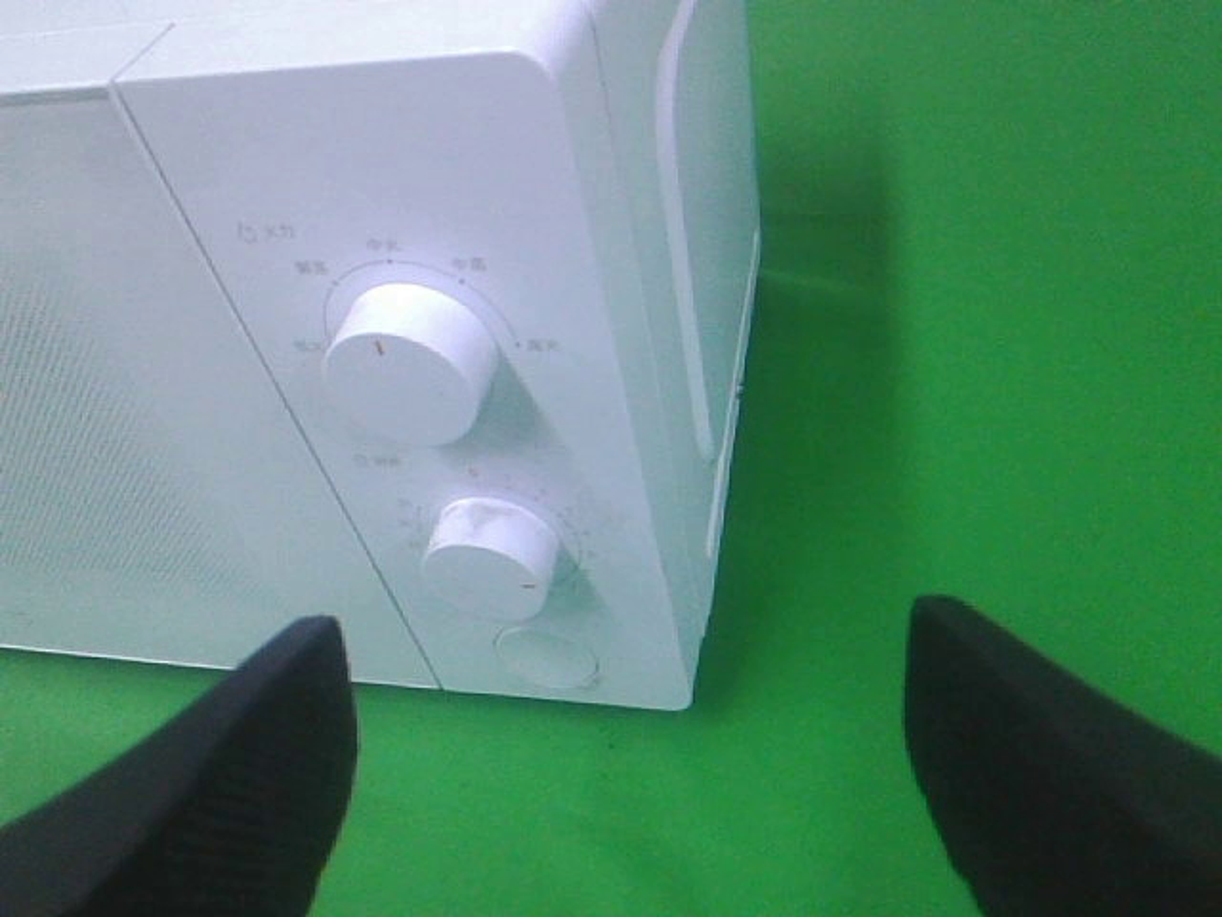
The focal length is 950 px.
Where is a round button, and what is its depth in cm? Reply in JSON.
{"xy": [409, 363], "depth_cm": 20.7}
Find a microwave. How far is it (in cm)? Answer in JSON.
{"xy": [379, 281], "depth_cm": 21.1}
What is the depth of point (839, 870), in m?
0.30
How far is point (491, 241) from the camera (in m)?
0.20
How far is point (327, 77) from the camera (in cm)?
17.9
